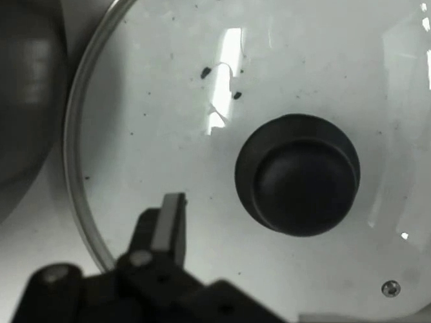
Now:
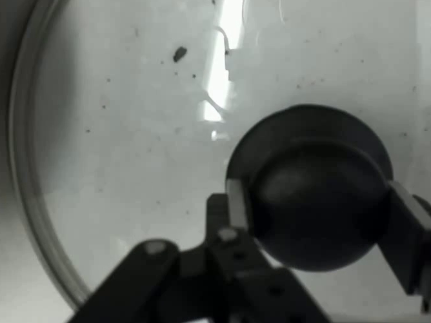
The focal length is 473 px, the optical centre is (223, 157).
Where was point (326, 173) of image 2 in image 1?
[322, 155]
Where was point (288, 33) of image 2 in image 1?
[288, 56]
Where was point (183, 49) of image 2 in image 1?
[208, 69]
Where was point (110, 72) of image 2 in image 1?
[150, 87]
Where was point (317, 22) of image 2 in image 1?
[311, 47]
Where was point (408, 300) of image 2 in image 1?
[386, 263]
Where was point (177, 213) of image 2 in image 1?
[202, 199]
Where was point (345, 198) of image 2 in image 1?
[336, 173]
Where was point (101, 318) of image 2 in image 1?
on the gripper
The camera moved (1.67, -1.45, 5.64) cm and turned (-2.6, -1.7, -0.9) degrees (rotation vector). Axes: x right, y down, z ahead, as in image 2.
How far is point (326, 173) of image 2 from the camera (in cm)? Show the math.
Same point in image 1: (322, 155)
Lens distortion: small
Without the rotation = (322, 155) rotated by (2.6, 1.7, 0.9) degrees = (337, 135)
Disparity in y = 135 − 173 = -38 px
Pixels from centre = 135 − 157 = -22 px
Depth = (focal length × move down − pixels from centre × move ahead) ÷ disparity = (473 × (-1.45) − (-22) × 5.64) ÷ (-38) = (-685.85 − (-124.08)) ÷ (-38) = -561.77 ÷ (-38) = 14.8 cm
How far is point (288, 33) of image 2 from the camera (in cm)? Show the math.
Same point in image 1: (288, 56)
Lens distortion: small
Without the rotation = (288, 56) rotated by (2.6, 1.7, 0.9) degrees = (305, 34)
Disparity in x = 305 − 288 = 17 px
Pixels from centre = 305 − 223 = 82 px
Depth = (focal length × move right − pixels from centre × move ahead) ÷ disparity = (473 × 1.67 − 82 × 5.64) ÷ 17 = (789.91 − 462.48) ÷ 17 = 327.43 ÷ 17 = 19.3 cm
